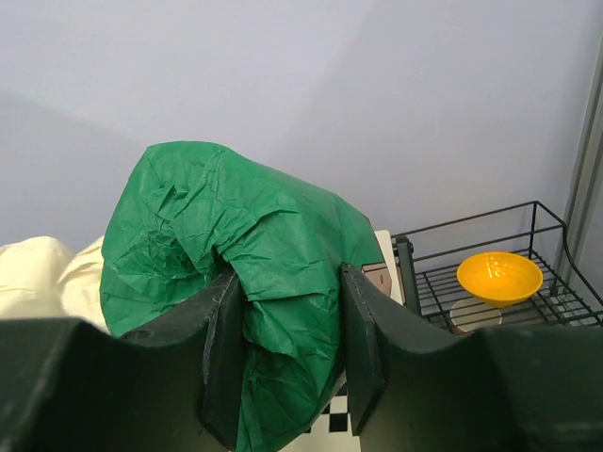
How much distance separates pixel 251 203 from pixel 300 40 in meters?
0.462

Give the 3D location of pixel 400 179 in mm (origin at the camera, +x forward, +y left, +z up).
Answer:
(626, -166, 78)

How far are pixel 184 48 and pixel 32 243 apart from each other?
34.6 cm

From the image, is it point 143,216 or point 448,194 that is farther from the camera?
point 448,194

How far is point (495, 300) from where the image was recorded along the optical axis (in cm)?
57.1

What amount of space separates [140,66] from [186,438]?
559 mm

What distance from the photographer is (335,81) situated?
1.770 feet

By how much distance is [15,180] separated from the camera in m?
0.595

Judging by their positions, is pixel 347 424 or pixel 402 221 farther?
pixel 402 221

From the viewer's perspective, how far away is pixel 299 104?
1.819 feet

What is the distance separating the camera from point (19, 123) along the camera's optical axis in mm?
546

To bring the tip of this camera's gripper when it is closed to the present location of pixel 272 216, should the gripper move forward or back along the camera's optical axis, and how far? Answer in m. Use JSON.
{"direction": "back", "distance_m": 0.029}

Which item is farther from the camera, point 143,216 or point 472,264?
point 472,264

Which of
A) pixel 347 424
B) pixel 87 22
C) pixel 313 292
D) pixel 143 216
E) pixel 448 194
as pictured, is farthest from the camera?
pixel 448 194

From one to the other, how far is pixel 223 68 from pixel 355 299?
0.506m

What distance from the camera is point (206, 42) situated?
1.662 feet

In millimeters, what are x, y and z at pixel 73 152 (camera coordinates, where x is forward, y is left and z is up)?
(576, 361, 116)

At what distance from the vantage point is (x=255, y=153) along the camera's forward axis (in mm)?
592

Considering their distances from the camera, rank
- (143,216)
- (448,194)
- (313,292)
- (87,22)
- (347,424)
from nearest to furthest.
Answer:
(313,292) < (143,216) < (347,424) < (87,22) < (448,194)

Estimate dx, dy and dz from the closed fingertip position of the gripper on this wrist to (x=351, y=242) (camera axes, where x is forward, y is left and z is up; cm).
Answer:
(0.0, -2.3, 1.1)

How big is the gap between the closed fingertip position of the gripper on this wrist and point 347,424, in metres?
0.147

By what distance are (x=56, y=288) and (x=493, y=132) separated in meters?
0.612

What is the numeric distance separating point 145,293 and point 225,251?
43 mm

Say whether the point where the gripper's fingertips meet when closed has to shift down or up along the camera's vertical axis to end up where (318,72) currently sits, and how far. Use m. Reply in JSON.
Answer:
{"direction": "up", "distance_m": 0.239}

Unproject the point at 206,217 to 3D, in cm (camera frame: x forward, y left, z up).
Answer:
(12.5, 3.3, 0.3)

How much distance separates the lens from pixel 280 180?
12.7cm

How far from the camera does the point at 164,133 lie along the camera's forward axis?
1.866ft
